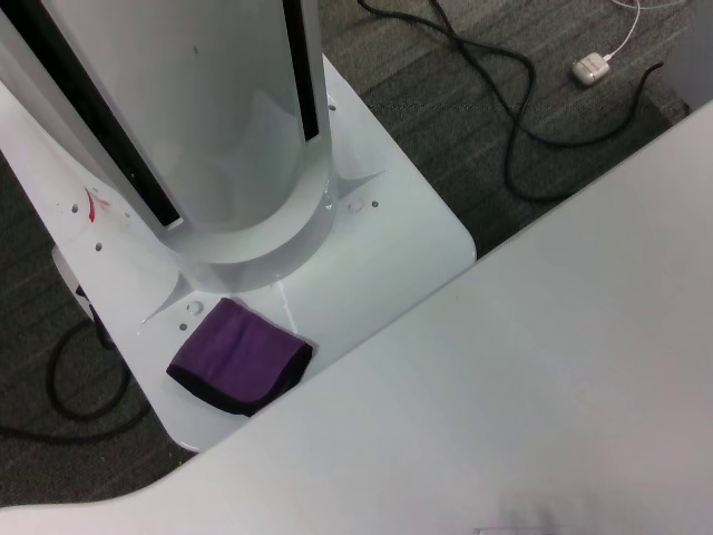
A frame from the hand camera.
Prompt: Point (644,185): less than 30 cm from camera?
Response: yes

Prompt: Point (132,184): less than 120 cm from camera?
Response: yes

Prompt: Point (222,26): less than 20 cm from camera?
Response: no

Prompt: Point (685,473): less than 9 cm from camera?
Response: no

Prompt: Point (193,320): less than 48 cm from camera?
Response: no

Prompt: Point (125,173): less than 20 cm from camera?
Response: no

